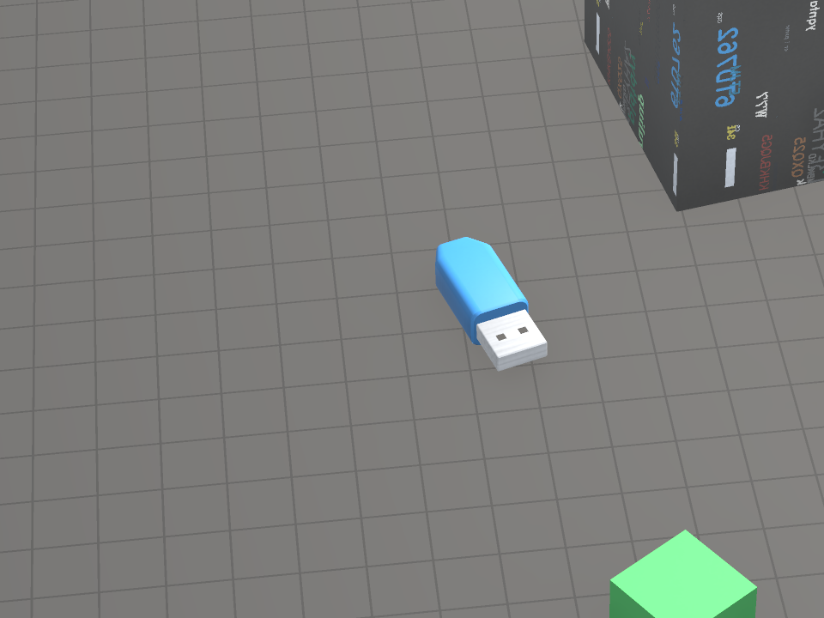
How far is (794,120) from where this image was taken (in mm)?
643

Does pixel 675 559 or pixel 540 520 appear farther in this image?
pixel 540 520

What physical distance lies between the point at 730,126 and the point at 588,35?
0.229 ft

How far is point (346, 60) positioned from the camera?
2.301ft

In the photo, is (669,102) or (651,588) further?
(669,102)

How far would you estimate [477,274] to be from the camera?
624mm

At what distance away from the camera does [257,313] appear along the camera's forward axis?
633mm

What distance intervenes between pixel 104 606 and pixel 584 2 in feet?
0.702

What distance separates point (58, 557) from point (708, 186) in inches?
7.04

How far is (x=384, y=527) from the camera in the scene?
1.911ft

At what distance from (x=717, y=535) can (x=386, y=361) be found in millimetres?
88

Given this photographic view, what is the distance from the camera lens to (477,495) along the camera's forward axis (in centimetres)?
58.8

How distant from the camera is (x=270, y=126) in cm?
68.3

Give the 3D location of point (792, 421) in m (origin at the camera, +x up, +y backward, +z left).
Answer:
(-0.024, -0.601, -0.083)

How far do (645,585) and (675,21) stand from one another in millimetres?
143

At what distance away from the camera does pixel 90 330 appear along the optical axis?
24.83 inches

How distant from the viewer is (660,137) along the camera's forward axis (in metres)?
0.652

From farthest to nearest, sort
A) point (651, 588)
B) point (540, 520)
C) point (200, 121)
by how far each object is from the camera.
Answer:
point (200, 121), point (540, 520), point (651, 588)

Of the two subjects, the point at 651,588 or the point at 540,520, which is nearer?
the point at 651,588

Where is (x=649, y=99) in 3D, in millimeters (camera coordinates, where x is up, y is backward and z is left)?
(50, -655, -56)

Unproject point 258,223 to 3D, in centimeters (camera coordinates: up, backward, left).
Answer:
(2.0, -65.6, 3.6)

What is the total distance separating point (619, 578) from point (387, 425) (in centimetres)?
8.2

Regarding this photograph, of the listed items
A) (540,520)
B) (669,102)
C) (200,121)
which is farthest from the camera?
(200,121)
